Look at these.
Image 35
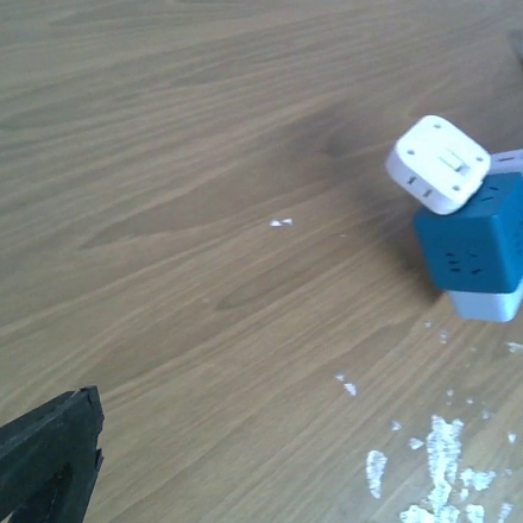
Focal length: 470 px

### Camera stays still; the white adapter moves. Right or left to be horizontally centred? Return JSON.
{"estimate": "left"}

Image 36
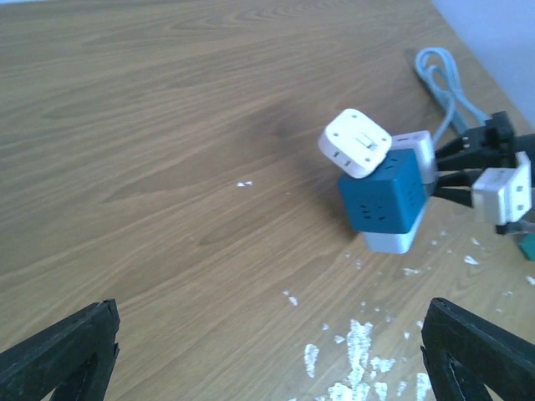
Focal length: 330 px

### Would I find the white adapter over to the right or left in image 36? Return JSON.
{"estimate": "right"}

